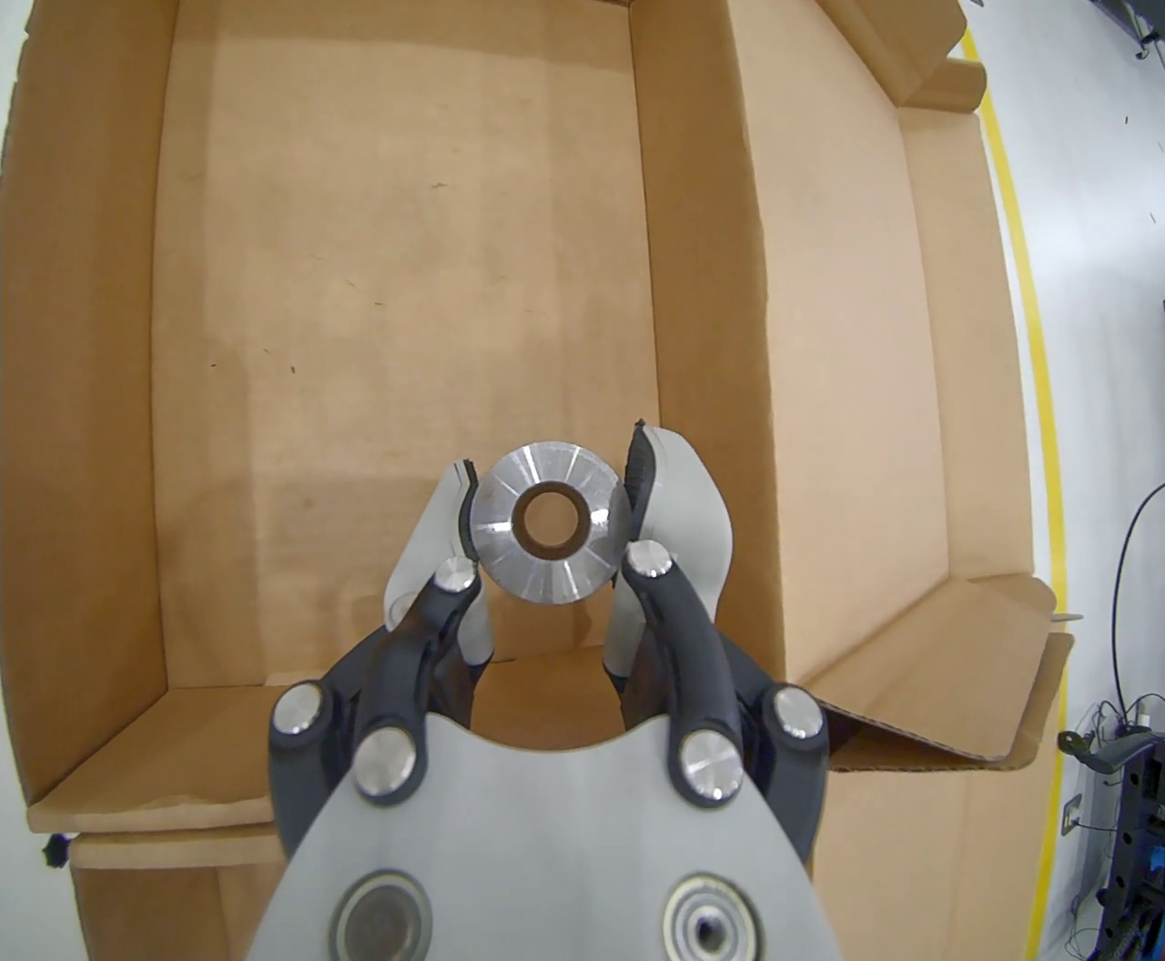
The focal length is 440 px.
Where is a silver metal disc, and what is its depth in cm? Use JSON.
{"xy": [568, 571], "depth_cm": 11.0}
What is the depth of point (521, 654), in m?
0.182
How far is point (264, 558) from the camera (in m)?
0.163
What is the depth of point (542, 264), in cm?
19.0
